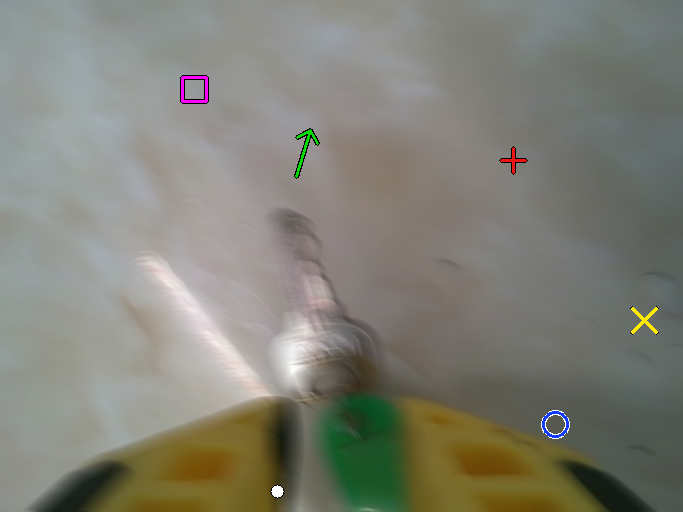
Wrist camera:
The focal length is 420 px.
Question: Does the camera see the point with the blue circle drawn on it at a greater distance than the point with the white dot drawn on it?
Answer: yes

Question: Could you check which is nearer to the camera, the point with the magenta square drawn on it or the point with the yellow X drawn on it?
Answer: Weighing the point with the magenta square drawn on it against the point with the yellow X drawn on it for camera distance, the nearer is the point with the yellow X drawn on it.

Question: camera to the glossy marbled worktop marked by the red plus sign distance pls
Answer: The glossy marbled worktop marked by the red plus sign sits 107 mm from the camera.

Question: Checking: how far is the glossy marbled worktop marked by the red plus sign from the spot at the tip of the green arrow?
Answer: The vector from the glossy marbled worktop marked by the red plus sign to the spot at the tip of the green arrow has a length of 54 mm.

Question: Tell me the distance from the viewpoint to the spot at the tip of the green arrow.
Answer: In this image, the depth of the spot at the tip of the green arrow is roughly 116 mm.

